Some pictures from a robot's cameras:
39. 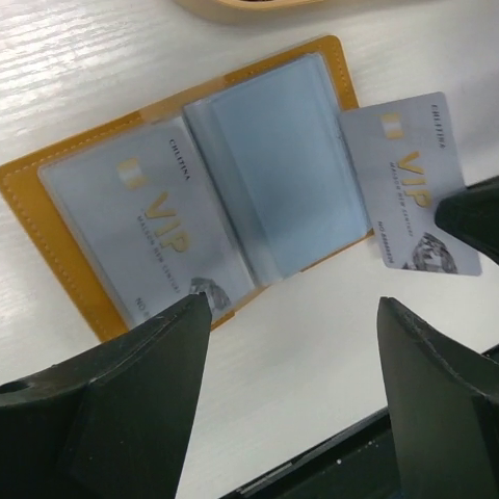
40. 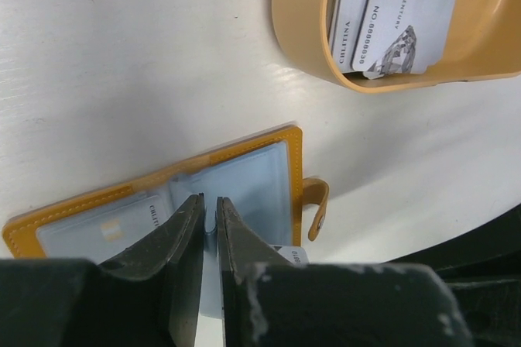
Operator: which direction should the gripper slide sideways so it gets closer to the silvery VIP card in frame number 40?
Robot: right
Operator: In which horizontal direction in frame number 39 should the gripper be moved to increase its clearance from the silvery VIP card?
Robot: left
